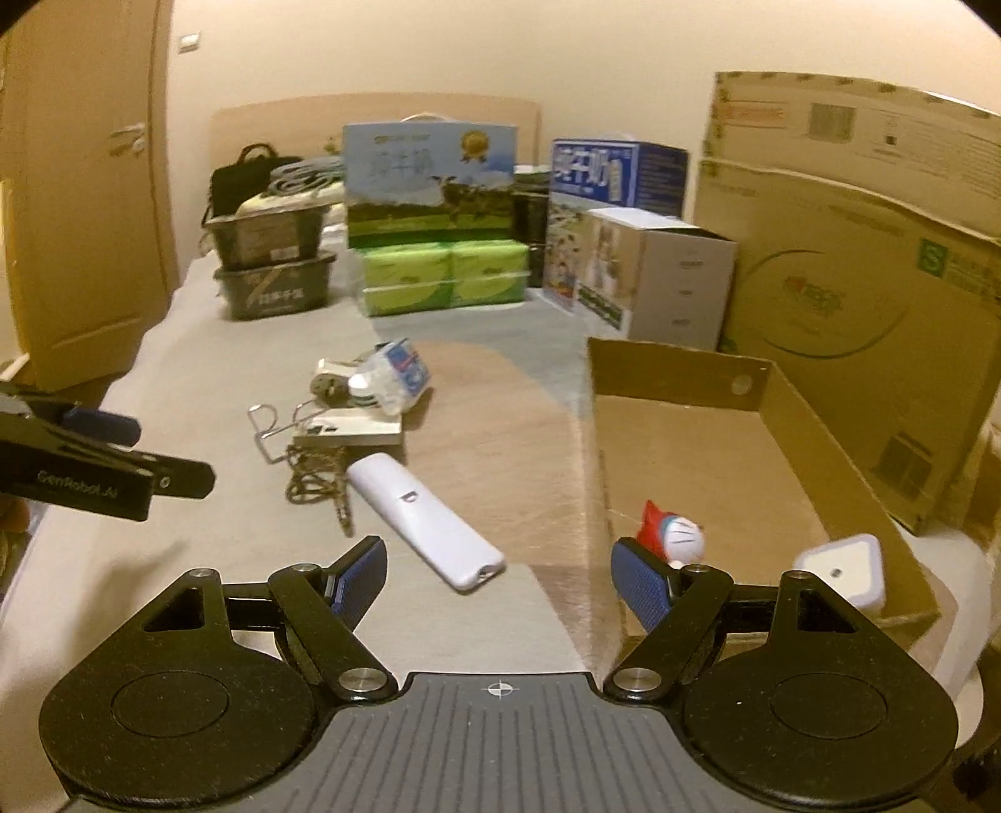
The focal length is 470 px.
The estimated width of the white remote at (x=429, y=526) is 1.5 inches.
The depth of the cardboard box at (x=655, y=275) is 17.1 inches.
